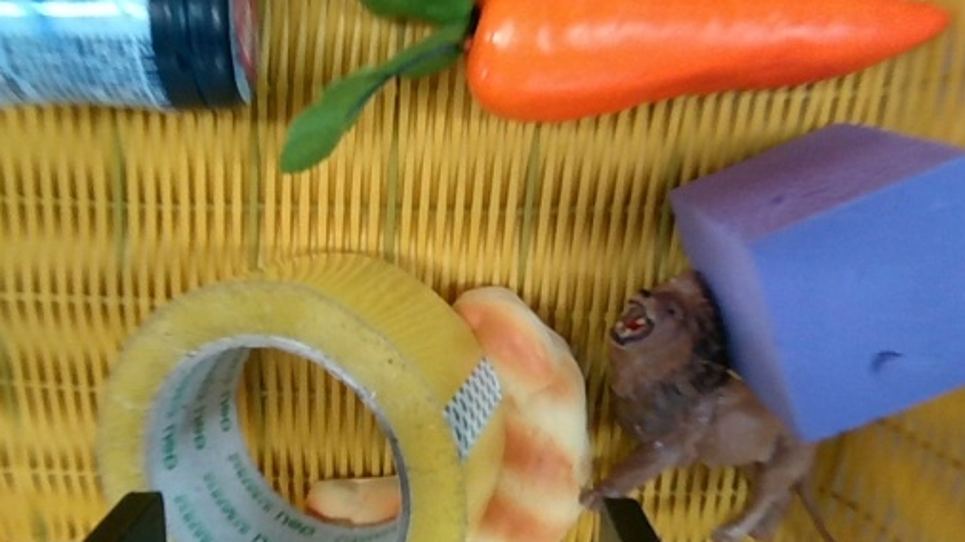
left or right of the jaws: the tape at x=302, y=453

left

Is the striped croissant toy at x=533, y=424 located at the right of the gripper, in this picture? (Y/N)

Y

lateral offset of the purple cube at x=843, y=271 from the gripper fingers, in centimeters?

right: 11.3 cm

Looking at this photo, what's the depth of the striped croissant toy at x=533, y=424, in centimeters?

23.0 cm

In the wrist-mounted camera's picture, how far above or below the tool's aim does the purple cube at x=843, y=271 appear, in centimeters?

up: 5.0 cm

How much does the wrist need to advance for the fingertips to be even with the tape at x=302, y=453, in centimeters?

10.5 cm

